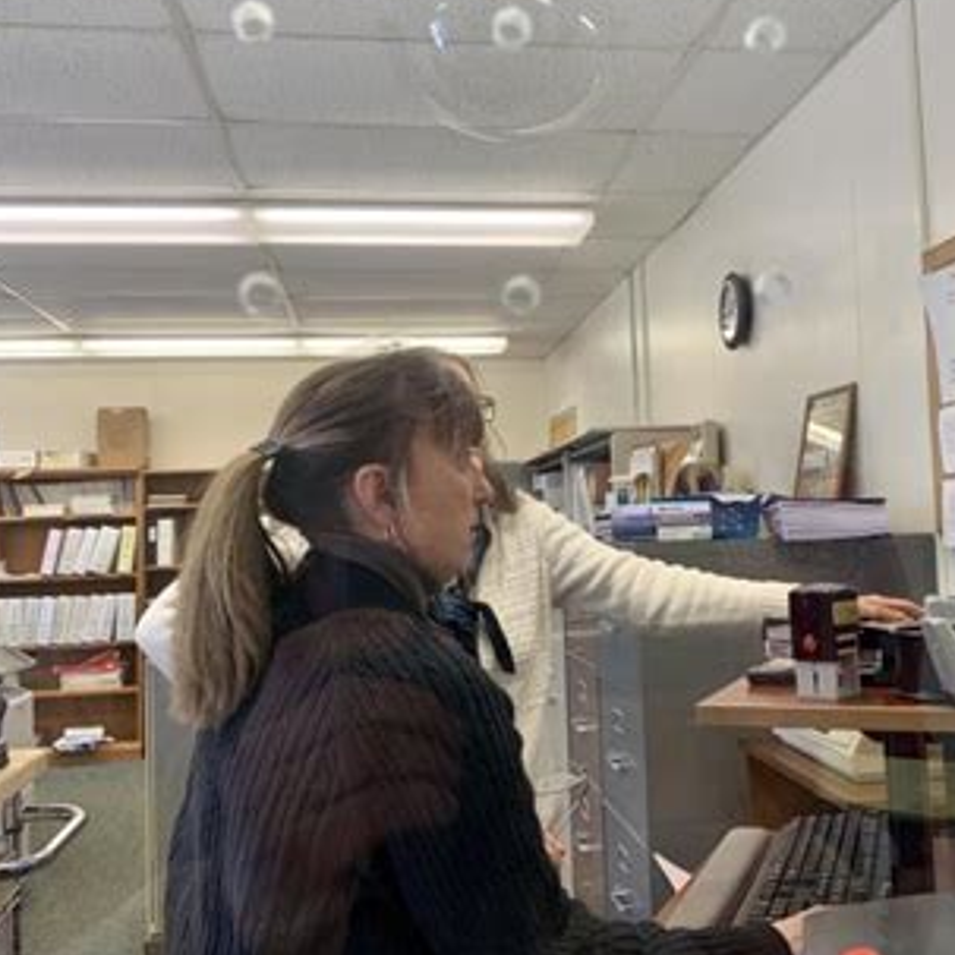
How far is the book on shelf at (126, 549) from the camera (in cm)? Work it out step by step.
Edges: (130, 525), (123, 574)
Real size ≈ 7.8 cm
Size in the image = √((130 - 123)² + (574 - 525)²) = 49 px
Focal length ≈ 1060 px
Depth = focal length × real size / size in the image = 1060 × 7.8 / 49 = 168.7 cm
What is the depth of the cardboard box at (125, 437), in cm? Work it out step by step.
Edges: (122, 406), (122, 468)
Real size ≈ 11.6 cm
Size in the image = 468 - 406 = 62 px
Depth = focal length × real size / size in the image = 1060 × 11.6 / 62 = 198.3 cm
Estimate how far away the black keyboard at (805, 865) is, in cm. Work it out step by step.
Edges: (741, 903), (891, 872)
Real size ≈ 14.0 cm
Size in the image = √((891 - 741)² + (903 - 872)²) = 153 px
Depth = focal length × real size / size in the image = 1060 × 14.0 / 153 = 97.0 cm
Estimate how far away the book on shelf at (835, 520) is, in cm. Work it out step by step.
Edges: (765, 520), (889, 520)
Real size ≈ 24.9 cm
Size in the image = 889 - 765 = 124 px
Depth = focal length × real size / size in the image = 1060 × 24.9 / 124 = 212.9 cm
